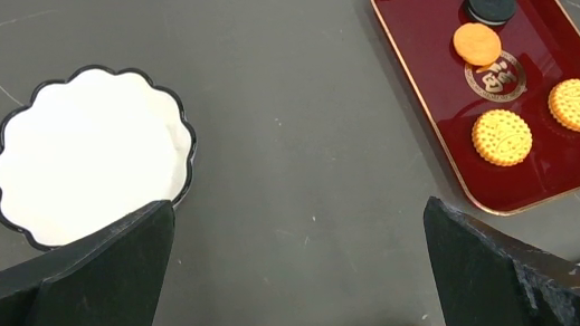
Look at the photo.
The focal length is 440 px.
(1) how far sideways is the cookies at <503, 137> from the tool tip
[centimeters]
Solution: right by 16.7cm
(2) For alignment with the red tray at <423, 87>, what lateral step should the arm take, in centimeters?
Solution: right by 10.9cm
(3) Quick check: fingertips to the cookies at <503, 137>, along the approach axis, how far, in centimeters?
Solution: 15.7cm
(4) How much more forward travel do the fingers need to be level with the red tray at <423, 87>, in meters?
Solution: 0.208m
